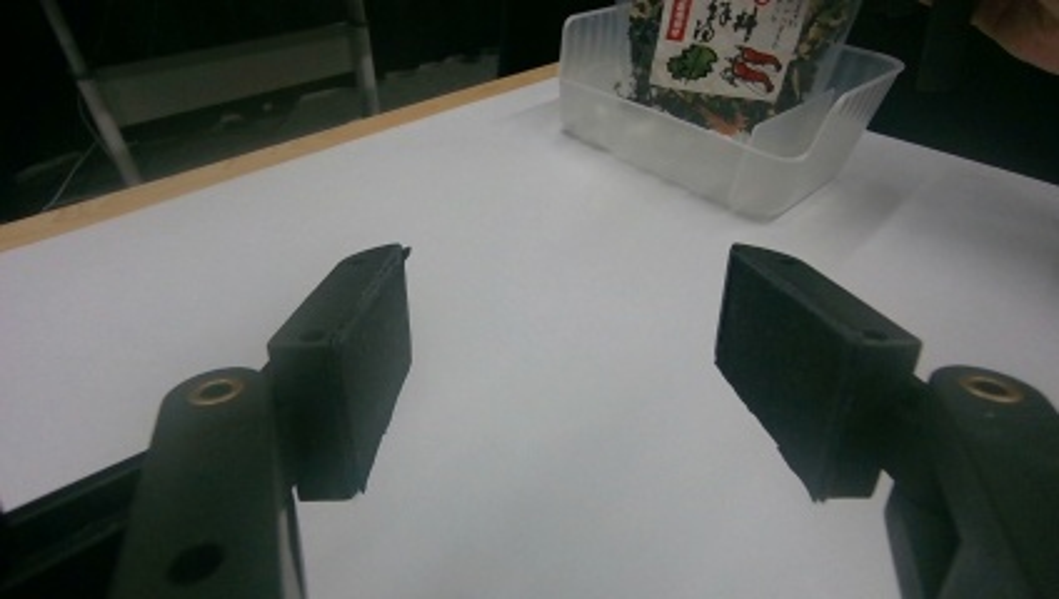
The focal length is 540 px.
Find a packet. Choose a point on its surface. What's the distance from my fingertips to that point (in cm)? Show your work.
Where the fingertips would meet: at (553, 276), depth ≈ 10.8 cm
Packet: at (730, 56), depth ≈ 39.5 cm
Ahead = object depth - fingertip depth = 39.5 - 10.8 = 28.7 cm
Right of the fingertips ≈ 14.2 cm
Down from the fingertips ≈ -17.4 cm
Straight-line distance = √(ahead² + right² + down²) = √(28.7² + 14.2² + (-17.4)²) = 36.4 cm
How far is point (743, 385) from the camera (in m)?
0.103
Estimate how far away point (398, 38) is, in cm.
230.7
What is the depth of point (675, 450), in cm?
24.1
